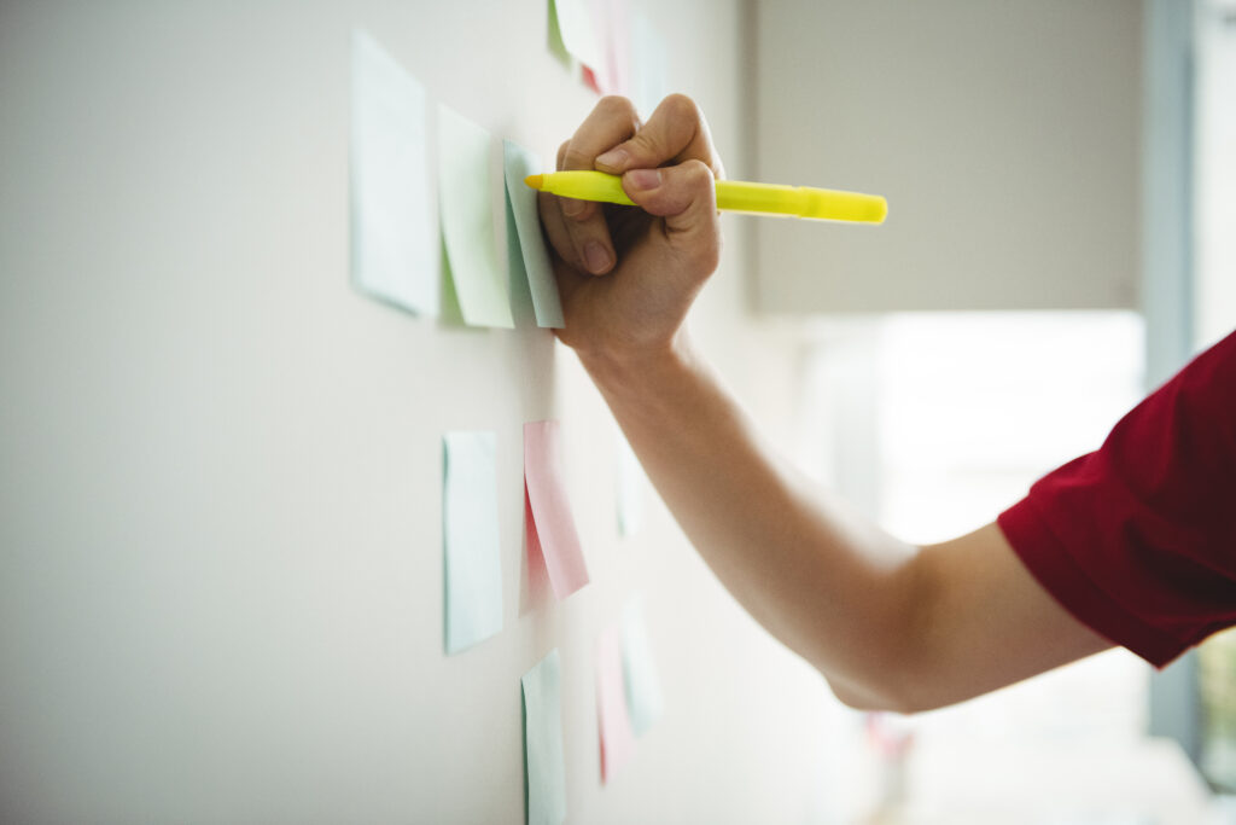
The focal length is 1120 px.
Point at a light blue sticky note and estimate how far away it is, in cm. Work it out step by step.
Pixel: (390, 182)
Edge pixels: (372, 39), (404, 308)
Size in pixels = √((404 − 372)² + (308 − 39)²) = 271 px
Physical size ≈ 7.9 cm
Distance = focal length × physical size / size in pixels = 1120 × 7.9 / 271 = 32.6 cm
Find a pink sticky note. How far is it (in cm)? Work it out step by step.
Pixel: (552, 510)
Edge pixels: (534, 422), (567, 596)
Size in pixels = √((567 − 534)² + (596 − 422)²) = 177 px
Physical size ≈ 6.8 cm
Distance = focal length × physical size / size in pixels = 1120 × 6.8 / 177 = 43.0 cm
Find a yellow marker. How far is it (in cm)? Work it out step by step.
Pixel: (729, 196)
Edge pixels: (524, 181), (887, 208)
Size in pixels = √((887 − 524)² + (208 − 181)²) = 364 px
Physical size ≈ 13.2 cm
Distance = focal length × physical size / size in pixels = 1120 × 13.2 / 364 = 40.6 cm
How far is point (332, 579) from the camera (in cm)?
30.9
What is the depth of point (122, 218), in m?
0.25
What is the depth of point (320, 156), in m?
0.30
